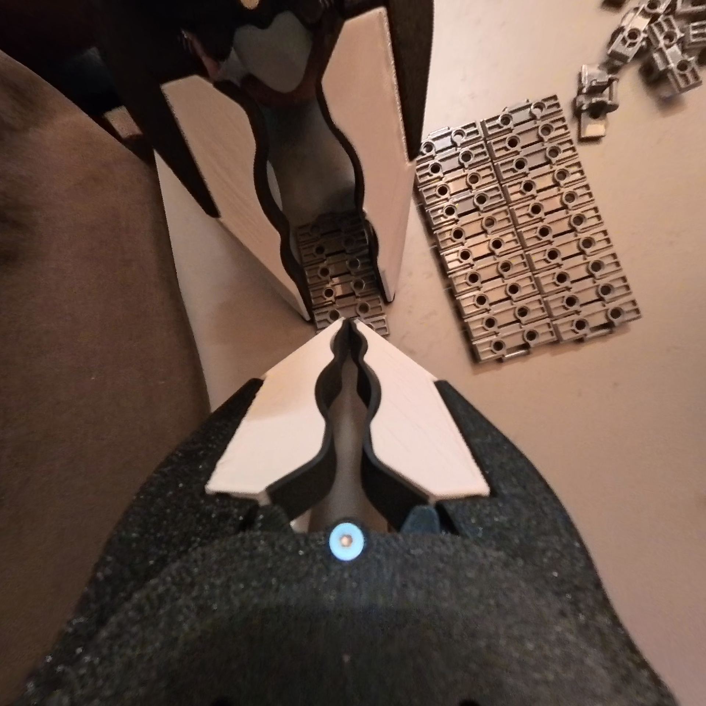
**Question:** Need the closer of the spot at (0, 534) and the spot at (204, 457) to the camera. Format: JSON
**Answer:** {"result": "spot at (204, 457)"}

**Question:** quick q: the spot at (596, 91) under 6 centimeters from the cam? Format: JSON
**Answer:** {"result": false}

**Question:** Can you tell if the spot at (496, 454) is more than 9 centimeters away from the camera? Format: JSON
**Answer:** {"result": false}

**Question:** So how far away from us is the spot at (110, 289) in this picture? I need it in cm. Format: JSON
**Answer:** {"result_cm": 15.6}

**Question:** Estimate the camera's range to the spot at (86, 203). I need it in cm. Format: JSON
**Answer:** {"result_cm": 16.0}

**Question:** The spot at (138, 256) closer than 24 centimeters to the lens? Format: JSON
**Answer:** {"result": true}

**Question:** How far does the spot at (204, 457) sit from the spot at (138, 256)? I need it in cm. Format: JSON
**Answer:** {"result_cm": 15.0}

